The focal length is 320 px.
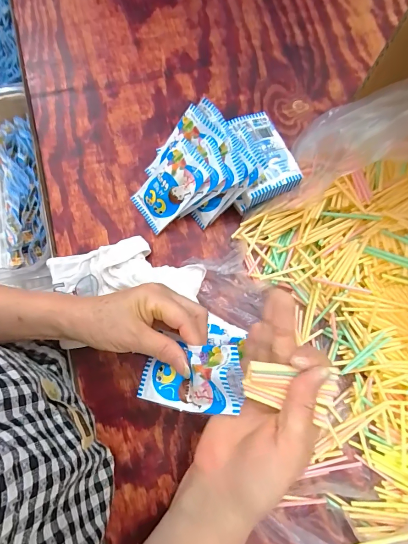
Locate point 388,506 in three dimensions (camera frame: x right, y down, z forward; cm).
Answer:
(18.1, 23.1, 31.8)

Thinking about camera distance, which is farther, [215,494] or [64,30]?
[64,30]

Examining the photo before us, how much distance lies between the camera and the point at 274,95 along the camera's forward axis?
0.47 metres

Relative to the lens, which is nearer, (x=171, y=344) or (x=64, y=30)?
(x=171, y=344)

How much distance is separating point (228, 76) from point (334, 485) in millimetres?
527

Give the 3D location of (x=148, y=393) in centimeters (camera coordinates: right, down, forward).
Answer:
(-4.9, 10.9, 28.8)

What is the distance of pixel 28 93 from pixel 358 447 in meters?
0.62

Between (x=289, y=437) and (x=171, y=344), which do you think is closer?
(x=289, y=437)

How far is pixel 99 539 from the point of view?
0.22 meters

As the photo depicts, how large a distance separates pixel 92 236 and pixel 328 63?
0.42 m

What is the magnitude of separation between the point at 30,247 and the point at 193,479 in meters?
0.46

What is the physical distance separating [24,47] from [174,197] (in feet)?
1.15

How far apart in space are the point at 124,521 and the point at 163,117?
48.0cm

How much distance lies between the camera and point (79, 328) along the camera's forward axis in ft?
0.93

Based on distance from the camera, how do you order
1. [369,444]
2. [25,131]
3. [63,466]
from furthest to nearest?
[25,131]
[369,444]
[63,466]

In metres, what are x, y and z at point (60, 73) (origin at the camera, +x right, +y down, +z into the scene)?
(-0.209, -0.290, 0.471)

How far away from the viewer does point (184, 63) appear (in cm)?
47.6

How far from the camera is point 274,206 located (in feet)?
1.28

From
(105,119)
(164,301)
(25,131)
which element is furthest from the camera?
(25,131)

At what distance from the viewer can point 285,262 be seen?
15.14 inches

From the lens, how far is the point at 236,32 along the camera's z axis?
0.49 metres

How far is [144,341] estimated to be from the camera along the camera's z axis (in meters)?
0.28

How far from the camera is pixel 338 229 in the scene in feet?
1.19
